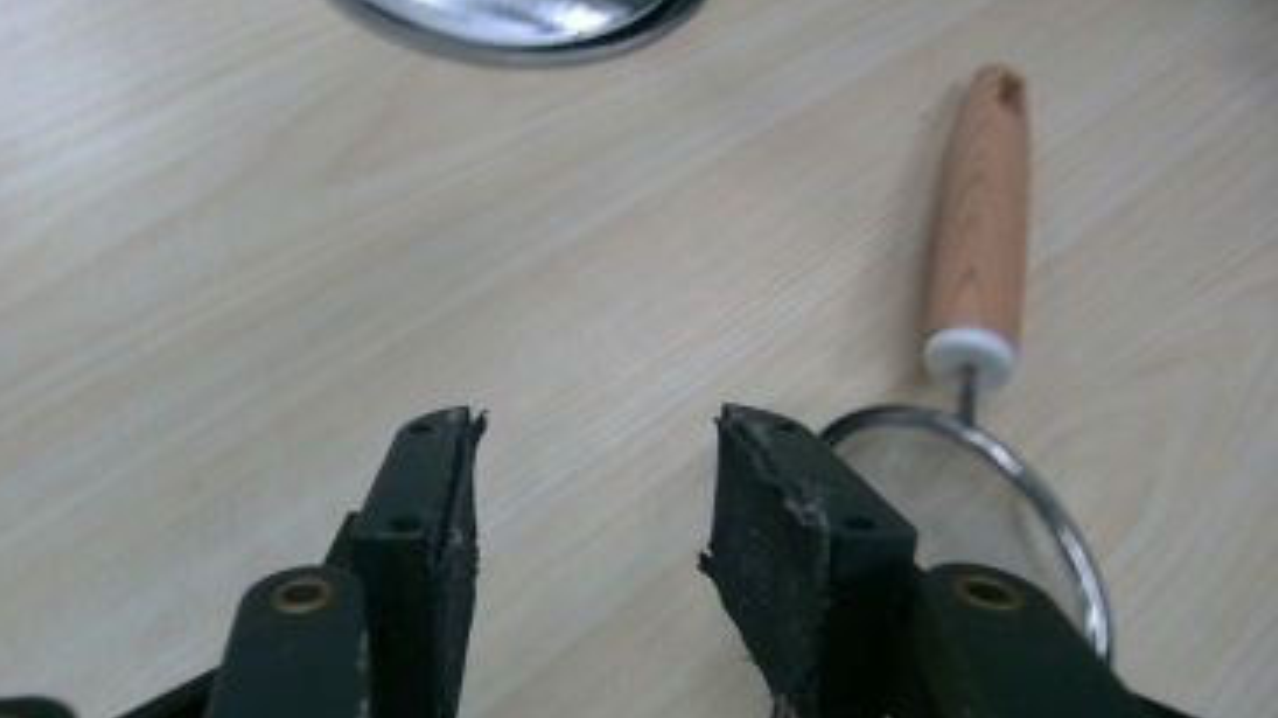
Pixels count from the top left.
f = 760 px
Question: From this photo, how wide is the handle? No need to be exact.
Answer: Approx. 0.02 m.

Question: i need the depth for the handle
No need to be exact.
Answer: Approx. 0.19 m.

